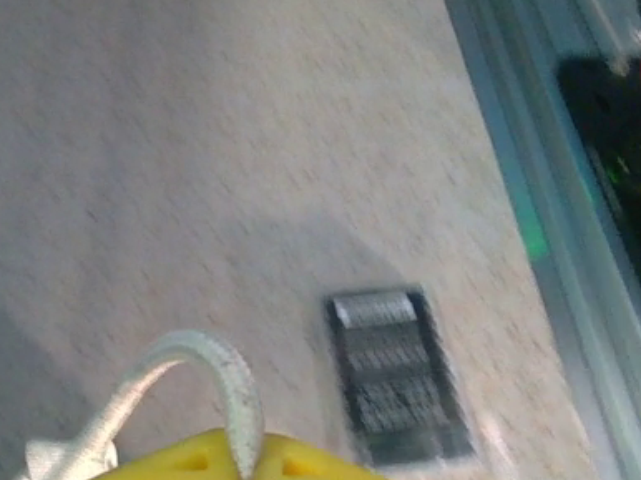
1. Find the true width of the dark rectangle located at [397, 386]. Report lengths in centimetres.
4.8 cm
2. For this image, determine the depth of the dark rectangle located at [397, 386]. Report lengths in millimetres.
278 mm
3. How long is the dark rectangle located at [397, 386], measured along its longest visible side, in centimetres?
7.8 cm
